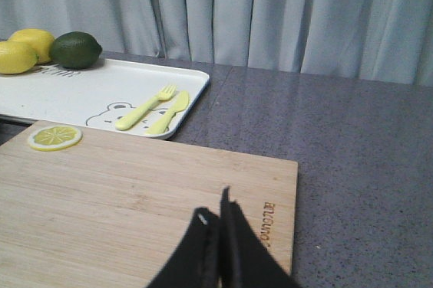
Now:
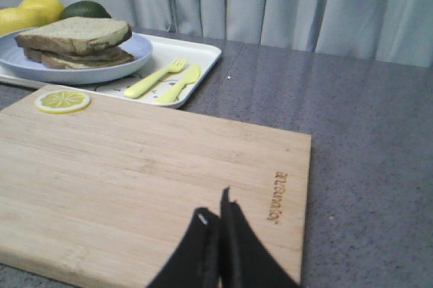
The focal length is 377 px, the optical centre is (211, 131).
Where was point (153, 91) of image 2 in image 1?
[144, 121]
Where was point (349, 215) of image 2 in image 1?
[335, 243]
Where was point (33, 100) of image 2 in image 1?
[26, 138]
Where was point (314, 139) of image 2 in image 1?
[301, 164]
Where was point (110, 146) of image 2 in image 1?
[102, 183]
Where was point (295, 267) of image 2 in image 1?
out of view
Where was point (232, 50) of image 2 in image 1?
[220, 74]
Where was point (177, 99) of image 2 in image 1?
[167, 129]
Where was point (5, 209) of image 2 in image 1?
[2, 255]
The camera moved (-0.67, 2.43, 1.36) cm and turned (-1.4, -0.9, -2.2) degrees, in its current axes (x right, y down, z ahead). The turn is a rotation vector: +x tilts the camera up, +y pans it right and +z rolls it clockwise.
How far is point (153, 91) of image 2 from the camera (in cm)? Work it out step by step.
In image 1: (144, 121)
Lens distortion: small
Without the rotation = (144, 121) rotated by (1.4, 0.9, 2.2) degrees = (151, 109)
Parallax in y = 109 - 91 = 18 px
Pixels from centre = 109 - 131 = -22 px
Depth = (focal length * move down - pixels from centre * move ahead) / parallax = (377 * 2.43 - (-22) * 1.36) / 18 = (916.11 - (-29.92)) / 18 = 946.03 / 18 = 52.6 cm
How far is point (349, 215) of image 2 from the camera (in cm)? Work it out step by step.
In image 1: (335, 243)
Lens distortion: small
Without the rotation = (335, 243) rotated by (1.4, 0.9, 2.2) degrees = (336, 238)
Parallax in y = 238 - 215 = 23 px
Pixels from centre = 238 - 131 = 107 px
Depth = (focal length * move down - pixels from centre * move ahead) / parallax = (377 * 2.43 - 107 * 1.36) / 23 = (916.11 - 145.52) / 23 = 770.59 / 23 = 33.5 cm
